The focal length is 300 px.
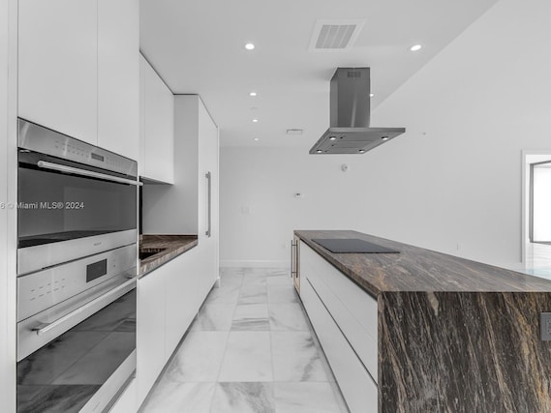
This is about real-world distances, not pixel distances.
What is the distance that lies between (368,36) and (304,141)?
12.1 ft

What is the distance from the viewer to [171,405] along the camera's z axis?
75.7 inches

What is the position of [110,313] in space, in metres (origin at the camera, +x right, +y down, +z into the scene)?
(-0.74, 0.48, 1.34)

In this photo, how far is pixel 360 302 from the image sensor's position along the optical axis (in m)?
1.53

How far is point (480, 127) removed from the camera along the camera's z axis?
20.5 ft

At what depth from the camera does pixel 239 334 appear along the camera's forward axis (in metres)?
3.03

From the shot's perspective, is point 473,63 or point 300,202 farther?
point 300,202

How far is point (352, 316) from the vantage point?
1.67m

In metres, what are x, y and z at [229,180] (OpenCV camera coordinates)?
(-1.00, -0.56, 6.47)

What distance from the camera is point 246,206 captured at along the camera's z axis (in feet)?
21.3

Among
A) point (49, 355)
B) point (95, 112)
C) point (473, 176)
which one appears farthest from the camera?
point (473, 176)

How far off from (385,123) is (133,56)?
15.7 feet

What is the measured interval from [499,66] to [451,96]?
35.5 inches

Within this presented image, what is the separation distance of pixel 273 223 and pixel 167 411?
4789mm

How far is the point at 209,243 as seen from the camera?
4136 millimetres

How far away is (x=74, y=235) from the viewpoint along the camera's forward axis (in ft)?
3.57

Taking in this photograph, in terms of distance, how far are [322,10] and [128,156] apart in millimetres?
1533

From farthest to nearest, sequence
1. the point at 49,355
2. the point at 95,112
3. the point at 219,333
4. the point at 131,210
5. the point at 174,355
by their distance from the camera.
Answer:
the point at 219,333, the point at 174,355, the point at 131,210, the point at 95,112, the point at 49,355

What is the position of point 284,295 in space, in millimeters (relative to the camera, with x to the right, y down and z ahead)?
(125, 1313, 4440)

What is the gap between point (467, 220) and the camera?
632 cm

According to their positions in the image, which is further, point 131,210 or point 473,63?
point 473,63

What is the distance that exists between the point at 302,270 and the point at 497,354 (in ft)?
8.48
